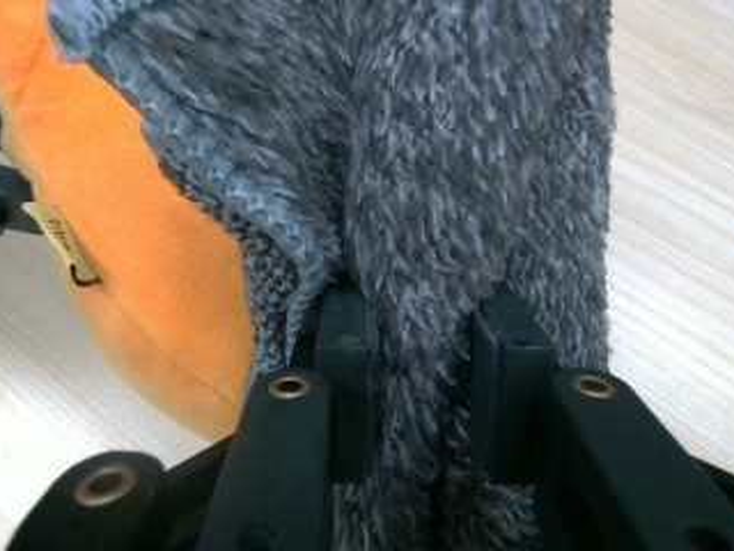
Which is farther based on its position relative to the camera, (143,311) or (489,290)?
(143,311)

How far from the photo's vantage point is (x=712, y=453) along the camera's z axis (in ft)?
0.598

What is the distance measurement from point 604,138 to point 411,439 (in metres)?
0.073

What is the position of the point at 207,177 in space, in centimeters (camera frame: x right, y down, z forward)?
(-2.7, -1.7, 8.5)

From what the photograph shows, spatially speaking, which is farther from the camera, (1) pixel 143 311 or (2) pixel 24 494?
(2) pixel 24 494

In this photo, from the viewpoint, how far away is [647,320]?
0.199 meters

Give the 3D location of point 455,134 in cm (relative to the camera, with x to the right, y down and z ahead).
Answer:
(1.5, -2.4, 8.5)

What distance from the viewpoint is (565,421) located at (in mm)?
64

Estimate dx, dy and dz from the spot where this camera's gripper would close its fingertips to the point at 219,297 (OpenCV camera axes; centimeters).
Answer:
(-4.4, -0.1, 0.5)

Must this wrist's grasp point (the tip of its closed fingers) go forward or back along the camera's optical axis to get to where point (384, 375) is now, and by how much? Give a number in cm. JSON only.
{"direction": "back", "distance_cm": 2.7}

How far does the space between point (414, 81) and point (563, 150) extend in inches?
1.44

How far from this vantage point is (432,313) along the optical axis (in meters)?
0.086

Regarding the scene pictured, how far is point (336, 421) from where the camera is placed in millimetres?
73

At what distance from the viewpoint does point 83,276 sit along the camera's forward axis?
0.402 ft

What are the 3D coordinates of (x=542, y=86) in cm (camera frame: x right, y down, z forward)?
(3.1, -3.3, 8.6)

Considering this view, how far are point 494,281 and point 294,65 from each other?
0.053 metres

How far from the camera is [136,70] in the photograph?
7.9 cm

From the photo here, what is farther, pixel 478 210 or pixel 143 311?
pixel 143 311

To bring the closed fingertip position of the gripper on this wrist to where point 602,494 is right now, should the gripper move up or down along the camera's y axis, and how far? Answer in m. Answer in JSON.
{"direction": "down", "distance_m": 0.017}

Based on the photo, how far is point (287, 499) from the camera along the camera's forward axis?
5.0 centimetres

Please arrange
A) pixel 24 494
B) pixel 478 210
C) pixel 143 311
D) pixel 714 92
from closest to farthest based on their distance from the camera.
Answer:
pixel 478 210
pixel 143 311
pixel 24 494
pixel 714 92

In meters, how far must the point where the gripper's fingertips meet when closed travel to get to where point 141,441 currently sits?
0.122

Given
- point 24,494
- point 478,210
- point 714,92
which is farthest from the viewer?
point 714,92

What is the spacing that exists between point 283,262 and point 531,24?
0.060 metres

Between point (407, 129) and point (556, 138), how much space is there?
0.114 feet

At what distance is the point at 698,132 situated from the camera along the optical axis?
0.233m

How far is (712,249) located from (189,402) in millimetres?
216
